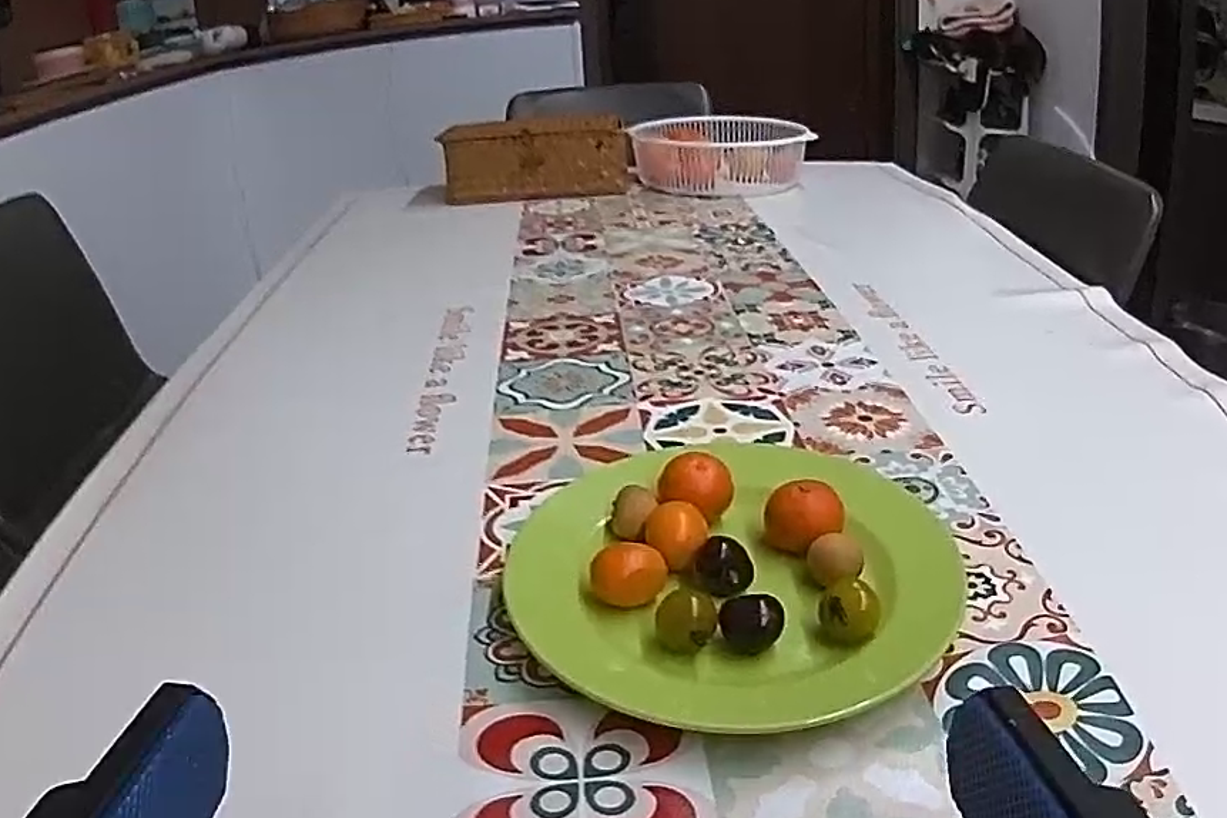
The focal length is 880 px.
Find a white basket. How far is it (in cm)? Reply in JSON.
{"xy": [718, 151], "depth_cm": 110.9}
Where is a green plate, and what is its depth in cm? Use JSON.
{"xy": [909, 616], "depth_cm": 37.7}
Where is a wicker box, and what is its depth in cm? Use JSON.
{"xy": [533, 158], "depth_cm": 117.4}
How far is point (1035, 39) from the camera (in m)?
2.005
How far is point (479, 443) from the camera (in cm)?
57.9
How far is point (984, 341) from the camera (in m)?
0.684
